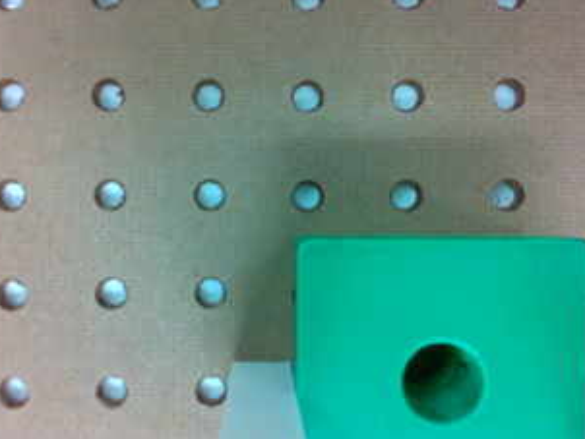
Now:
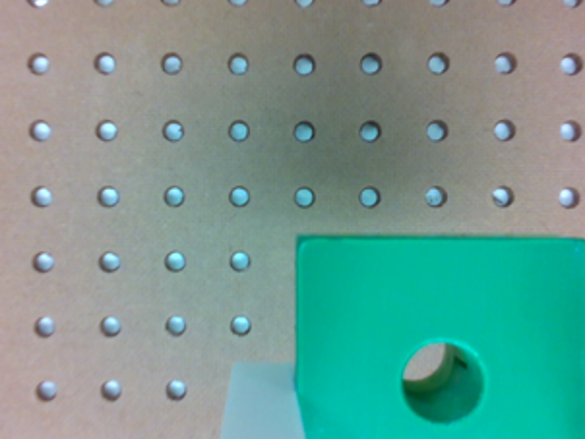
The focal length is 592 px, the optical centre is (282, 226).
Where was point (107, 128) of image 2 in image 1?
[8, 92]
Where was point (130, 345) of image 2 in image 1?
[45, 419]
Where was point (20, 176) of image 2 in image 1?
out of view
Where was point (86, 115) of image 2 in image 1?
out of view
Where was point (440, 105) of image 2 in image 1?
[515, 55]
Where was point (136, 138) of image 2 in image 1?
[51, 106]
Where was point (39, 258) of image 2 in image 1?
out of view
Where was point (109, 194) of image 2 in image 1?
[12, 191]
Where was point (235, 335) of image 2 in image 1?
[204, 404]
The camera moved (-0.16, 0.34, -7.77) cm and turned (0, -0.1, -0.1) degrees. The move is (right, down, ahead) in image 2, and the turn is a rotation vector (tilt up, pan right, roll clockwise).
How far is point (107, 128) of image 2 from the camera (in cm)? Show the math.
Same point in image 1: (8, 92)
Lens distortion: small
With the camera's turn undone = (8, 92) rotated by (0, 0.1, 0.1) degrees = (9, 92)
Parallax in x = 9 - 107 = -98 px
Pixels from centre = 9 - 282 = -273 px
Depth = (focal length * move right - pixels from centre * move ahead) / parallax = (592 * (-0.16) - (-273) * (-7.77)) / (-98) = (-94.72 - 2121.21) / (-98) = -2215.93 / (-98) = 22.6 cm
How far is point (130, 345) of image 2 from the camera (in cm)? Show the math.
Same point in image 1: (45, 419)
Lens distortion: small
With the camera's turn undone = (45, 419) rotated by (0, 0.1, 0.1) degrees = (46, 418)
Parallax in x = 46 - 130 = -84 px
Pixels from centre = 46 - 282 = -236 px
Depth = (focal length * move right - pixels from centre * move ahead) / parallax = (592 * (-0.16) - (-236) * (-7.77)) / (-84) = (-94.72 - 1833.72) / (-84) = -1928.44 / (-84) = 23.0 cm
